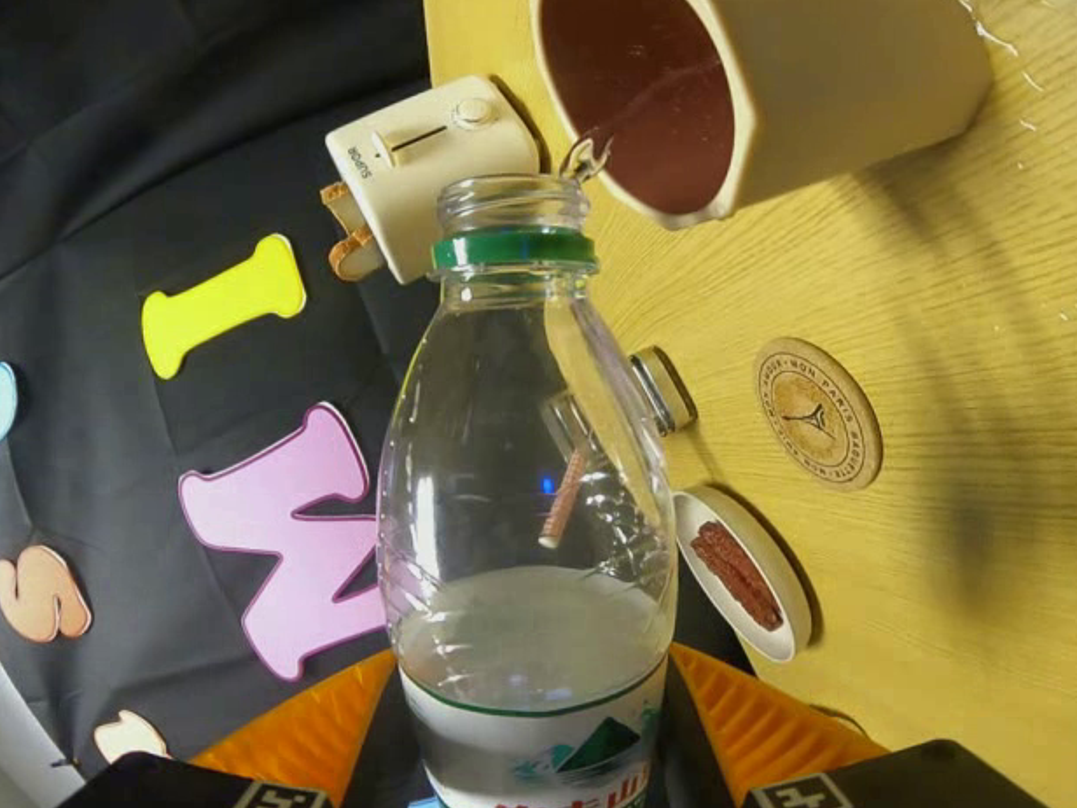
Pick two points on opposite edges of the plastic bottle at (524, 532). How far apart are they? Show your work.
Physical span ≈ 5.7 cm
Opposite edges: (379, 538), (669, 528)
Apparent span = sqrt((669 - 379)^2 + (538 - 528)^2) = 290 px
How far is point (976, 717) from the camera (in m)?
0.247
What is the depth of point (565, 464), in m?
0.100
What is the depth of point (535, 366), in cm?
10.2
